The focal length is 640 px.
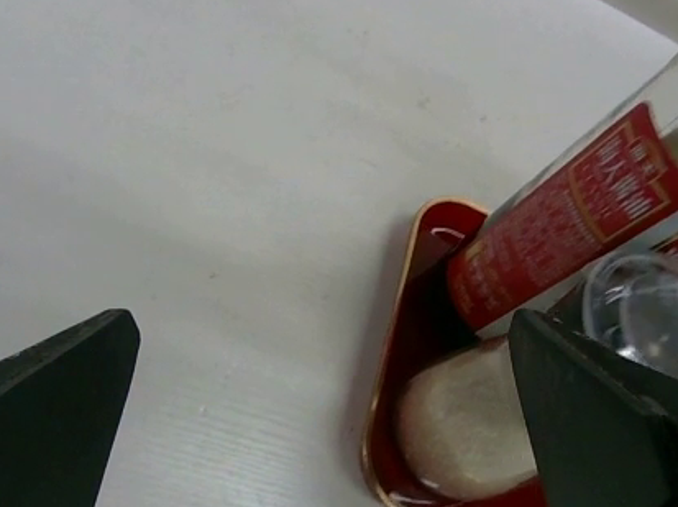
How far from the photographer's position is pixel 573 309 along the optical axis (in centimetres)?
18.9

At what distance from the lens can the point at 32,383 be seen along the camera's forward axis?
0.10 metres

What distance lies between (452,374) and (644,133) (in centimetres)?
11.6

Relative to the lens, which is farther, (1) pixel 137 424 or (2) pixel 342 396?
(2) pixel 342 396

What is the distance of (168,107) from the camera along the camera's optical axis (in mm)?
320

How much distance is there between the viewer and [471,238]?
29.6 cm

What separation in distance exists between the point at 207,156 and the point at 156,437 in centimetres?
13.7

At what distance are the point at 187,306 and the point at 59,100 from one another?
117 mm

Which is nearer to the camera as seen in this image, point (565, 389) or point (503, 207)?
point (565, 389)

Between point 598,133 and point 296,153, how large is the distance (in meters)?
0.16

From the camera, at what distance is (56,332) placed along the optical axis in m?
0.25

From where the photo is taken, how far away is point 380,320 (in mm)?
312

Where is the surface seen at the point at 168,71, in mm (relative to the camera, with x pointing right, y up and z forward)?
(-88, 94, 330)

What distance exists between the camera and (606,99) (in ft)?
1.55

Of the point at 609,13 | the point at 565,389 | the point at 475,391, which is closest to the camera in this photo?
the point at 565,389

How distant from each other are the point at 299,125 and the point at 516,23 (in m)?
0.22

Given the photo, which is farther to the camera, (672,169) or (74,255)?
(74,255)

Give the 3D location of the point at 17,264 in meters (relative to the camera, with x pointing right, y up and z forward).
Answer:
(-0.130, -0.005, 0.258)

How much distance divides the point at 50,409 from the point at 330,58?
30.9 centimetres

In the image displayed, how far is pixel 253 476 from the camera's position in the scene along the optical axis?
0.26 m

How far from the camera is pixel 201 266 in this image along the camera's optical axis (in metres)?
0.29

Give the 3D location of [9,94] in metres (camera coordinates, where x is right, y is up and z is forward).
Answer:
(-0.150, 0.073, 0.290)

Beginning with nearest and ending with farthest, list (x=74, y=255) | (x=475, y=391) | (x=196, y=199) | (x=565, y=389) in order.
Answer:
(x=565, y=389) < (x=475, y=391) < (x=74, y=255) < (x=196, y=199)
